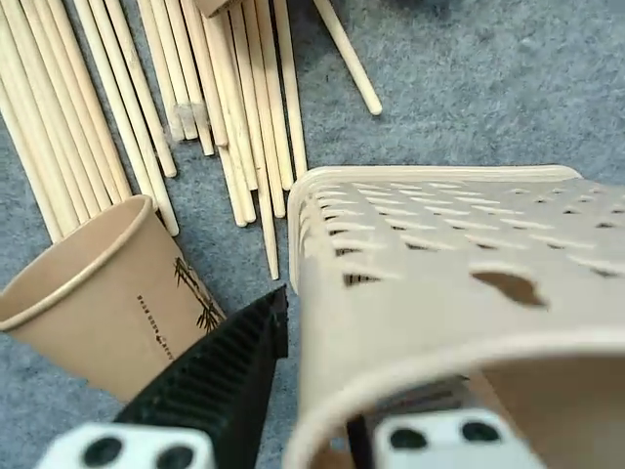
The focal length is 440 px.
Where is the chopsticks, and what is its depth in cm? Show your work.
Position in the image: (89, 108)
Endpoints: (8, 128), (96, 96)
Apparent size = sqrt((96 - 8)^2 + (128 - 96)^2) = 94 px
Real size ≈ 4.4 cm
Depth = focal length * real size / apparent size = 440 * 4.4 / 94 = 20.6 cm
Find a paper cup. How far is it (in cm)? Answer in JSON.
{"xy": [108, 294], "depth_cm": 16.5}
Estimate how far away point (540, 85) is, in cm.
20.3
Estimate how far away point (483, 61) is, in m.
0.200
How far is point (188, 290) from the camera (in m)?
0.197
